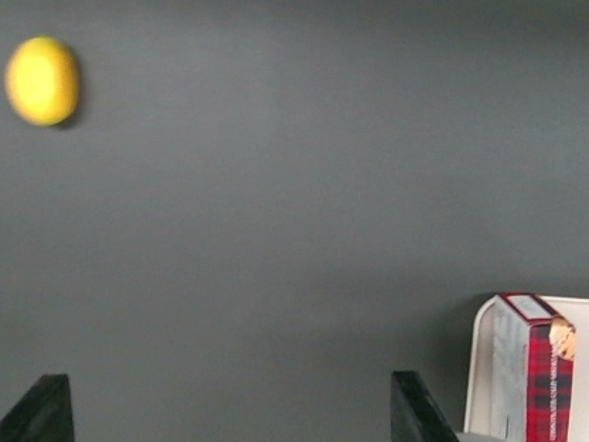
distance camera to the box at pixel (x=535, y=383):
45.3 cm
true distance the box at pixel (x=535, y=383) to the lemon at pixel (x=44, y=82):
50.0 cm
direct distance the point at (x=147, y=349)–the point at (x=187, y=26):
32.8 cm
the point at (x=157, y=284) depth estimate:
56.0 cm
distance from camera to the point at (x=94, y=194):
53.9 cm
